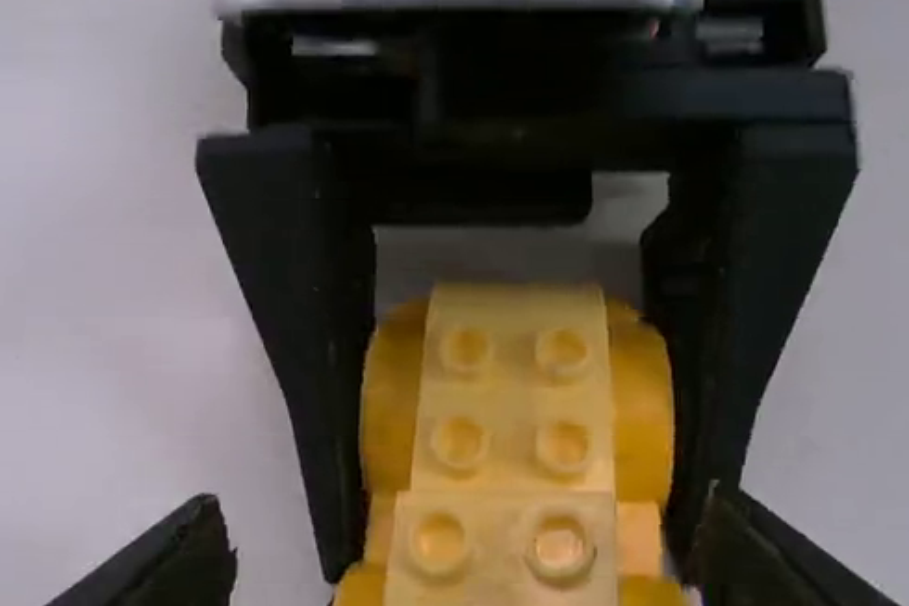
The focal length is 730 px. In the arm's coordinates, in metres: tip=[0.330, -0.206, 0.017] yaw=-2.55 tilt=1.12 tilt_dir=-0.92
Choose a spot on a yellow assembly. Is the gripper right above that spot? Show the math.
Yellow assembly: pixel (514, 388)
Where the gripper would land: (471, 553)
Offset right in the picture ≈ 0.008 m
Offset up in the picture ≈ 0.027 m
Picture right, in the arm's axes = (cos(yaw), sin(yaw)) = (cos(-2.55), sin(-2.55)) = (-0.830, -0.558)
Picture up, in the arm's axes = (-sin(yaw), cos(yaw)) = (0.558, -0.830)
Move = offset right × picture right + offset up × picture up = 0.008 × (-0.830, -0.558) + 0.027 × (0.558, -0.830) = (0.008, -0.027) m
New position = tip + move = (0.330, -0.206) + (0.008, -0.027) = (0.338, -0.233) m
Distance to move = √(0.008² + (-0.027)²) = 0.028 m
Lined up (within 0.02 m)? 0.028 ≥ 0.02, so no
